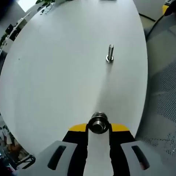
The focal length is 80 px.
Measured in 3D, the distance from the thick metal washer at column 98, row 123 to the white table at column 59, row 73 is 0.171 m.
Judging by eye, the spot at column 62, row 51 is 0.224 m from the camera.
Seen from the camera, the metal threaded stud at column 110, row 54 lies at a depth of 0.153 m.
Going straight from the metal threaded stud at column 110, row 54 to the spot at column 62, row 51 covers 0.157 m.
